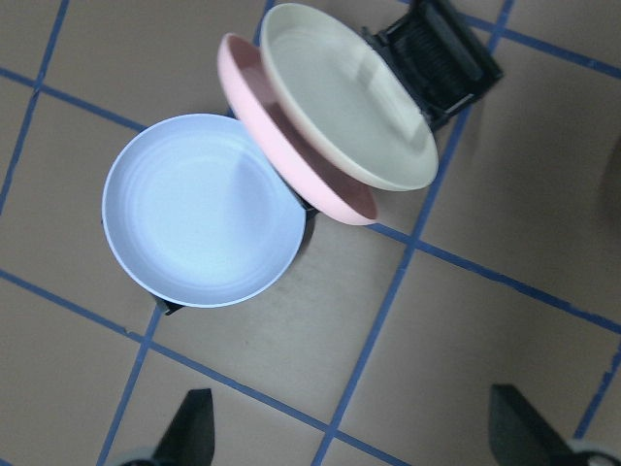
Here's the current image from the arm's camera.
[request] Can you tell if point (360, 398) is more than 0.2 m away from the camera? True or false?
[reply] true
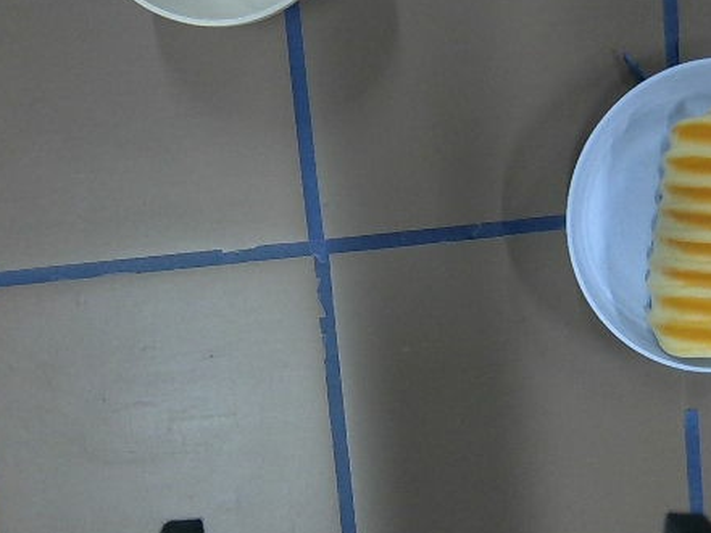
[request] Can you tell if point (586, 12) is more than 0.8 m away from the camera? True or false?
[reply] false
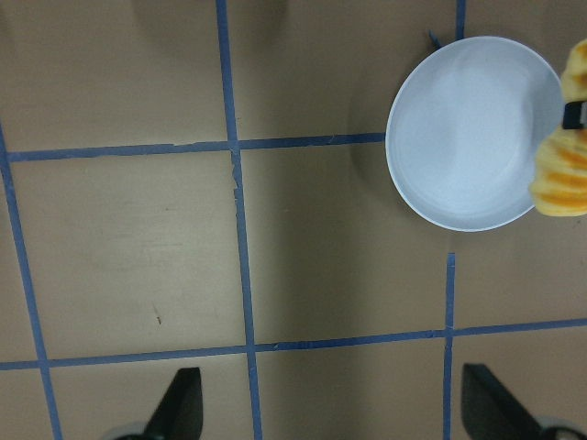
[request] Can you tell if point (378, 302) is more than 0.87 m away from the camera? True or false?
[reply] false
